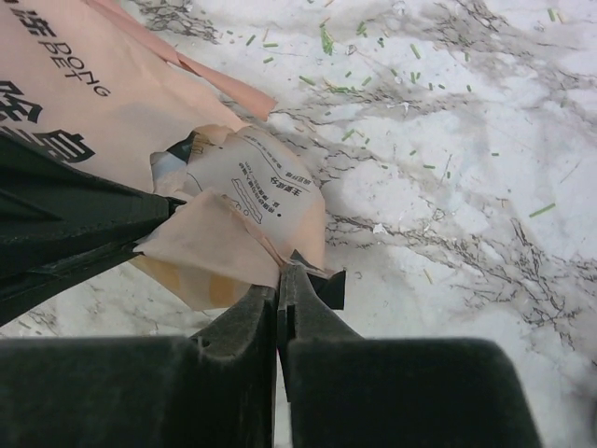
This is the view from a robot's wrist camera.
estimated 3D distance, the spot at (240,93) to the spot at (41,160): 0.166 m
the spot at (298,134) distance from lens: 0.274 m
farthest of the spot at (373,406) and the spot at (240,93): The spot at (240,93)
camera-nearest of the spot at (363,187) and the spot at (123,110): The spot at (123,110)
